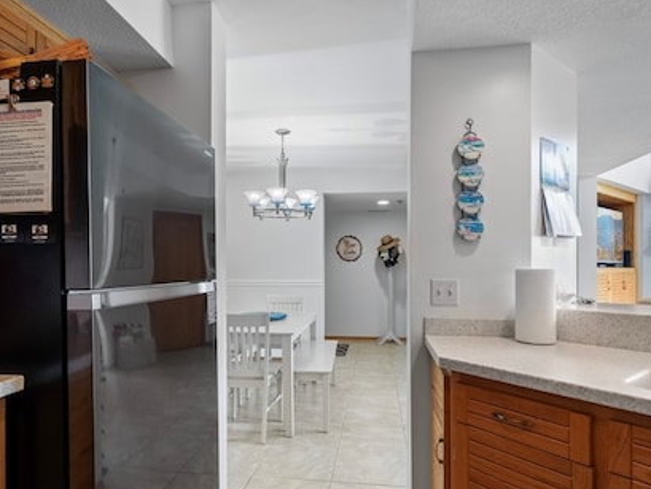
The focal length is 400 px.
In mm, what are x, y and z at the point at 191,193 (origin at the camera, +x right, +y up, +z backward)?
(-531, 194, -1605)

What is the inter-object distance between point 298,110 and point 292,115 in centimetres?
13

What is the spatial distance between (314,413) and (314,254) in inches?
104

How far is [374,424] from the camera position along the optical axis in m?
3.07

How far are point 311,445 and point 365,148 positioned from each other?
3.23m

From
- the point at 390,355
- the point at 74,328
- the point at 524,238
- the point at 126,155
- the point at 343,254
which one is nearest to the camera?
the point at 74,328

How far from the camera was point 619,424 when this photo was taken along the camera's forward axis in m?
0.97

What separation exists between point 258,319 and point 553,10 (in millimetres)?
2208

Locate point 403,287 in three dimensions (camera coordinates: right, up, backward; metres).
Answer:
(1.32, -0.76, -6.86)

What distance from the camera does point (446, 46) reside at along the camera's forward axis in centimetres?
185

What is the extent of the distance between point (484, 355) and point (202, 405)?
113 cm

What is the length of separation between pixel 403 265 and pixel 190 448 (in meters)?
5.68

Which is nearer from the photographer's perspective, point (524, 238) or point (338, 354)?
point (524, 238)

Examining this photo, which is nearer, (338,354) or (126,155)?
(126,155)

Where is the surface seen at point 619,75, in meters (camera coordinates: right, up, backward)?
(1.51, 0.85, -2.19)

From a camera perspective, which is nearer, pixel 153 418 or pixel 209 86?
pixel 153 418

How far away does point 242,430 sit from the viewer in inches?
115

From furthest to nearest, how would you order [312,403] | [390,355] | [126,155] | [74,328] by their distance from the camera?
[390,355]
[312,403]
[126,155]
[74,328]

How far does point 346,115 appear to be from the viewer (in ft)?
12.2

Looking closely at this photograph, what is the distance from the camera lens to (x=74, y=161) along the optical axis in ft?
3.42

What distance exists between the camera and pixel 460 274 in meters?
1.82

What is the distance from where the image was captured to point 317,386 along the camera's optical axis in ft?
13.3

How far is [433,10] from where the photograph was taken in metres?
1.59
